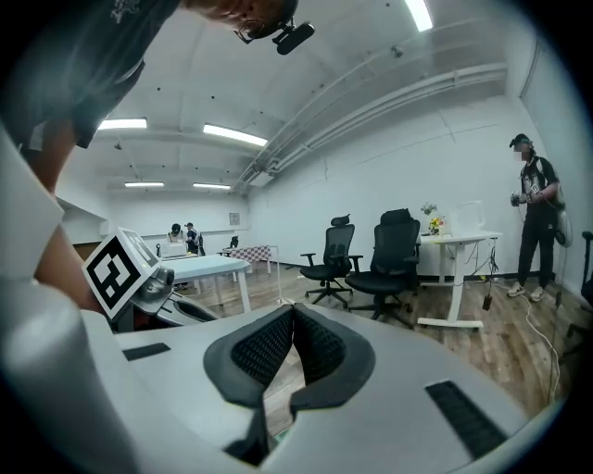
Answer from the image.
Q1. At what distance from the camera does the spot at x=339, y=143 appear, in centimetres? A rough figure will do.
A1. ~259 centimetres

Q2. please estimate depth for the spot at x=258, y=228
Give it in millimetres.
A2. ~5417 millimetres

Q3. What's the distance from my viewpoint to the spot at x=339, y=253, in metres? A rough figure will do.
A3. ~1.81 metres

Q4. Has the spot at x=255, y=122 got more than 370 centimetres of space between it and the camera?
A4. no

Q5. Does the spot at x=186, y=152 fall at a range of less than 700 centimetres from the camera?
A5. yes

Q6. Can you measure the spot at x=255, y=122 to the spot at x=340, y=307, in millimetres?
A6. ~3769 millimetres

